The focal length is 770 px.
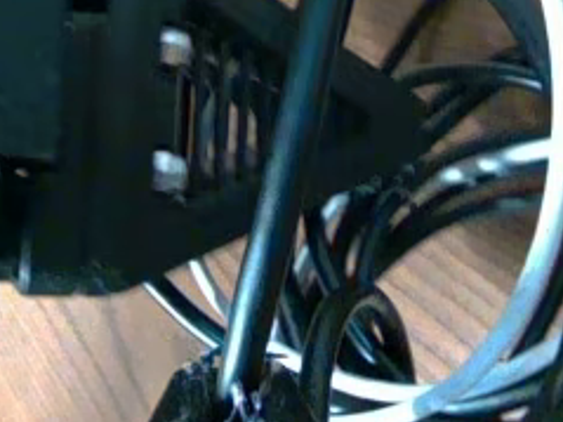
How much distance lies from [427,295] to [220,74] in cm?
10.4

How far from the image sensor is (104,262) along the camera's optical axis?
0.116m

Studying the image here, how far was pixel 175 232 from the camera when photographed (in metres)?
0.123

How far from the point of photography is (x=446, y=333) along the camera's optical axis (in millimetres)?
205

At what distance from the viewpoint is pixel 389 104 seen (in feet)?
0.508

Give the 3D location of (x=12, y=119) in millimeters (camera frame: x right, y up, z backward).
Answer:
(-37, 13, -101)

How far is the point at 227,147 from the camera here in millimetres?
132

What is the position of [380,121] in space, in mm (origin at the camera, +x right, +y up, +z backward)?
(19, 18, -153)

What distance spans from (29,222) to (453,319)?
12.7 cm

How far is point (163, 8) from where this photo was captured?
119mm

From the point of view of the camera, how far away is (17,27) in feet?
0.334

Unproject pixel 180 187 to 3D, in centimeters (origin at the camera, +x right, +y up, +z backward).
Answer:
(-1.7, 0.4, -12.6)

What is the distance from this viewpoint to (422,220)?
7.14 inches

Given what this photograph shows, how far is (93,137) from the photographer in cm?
11.4
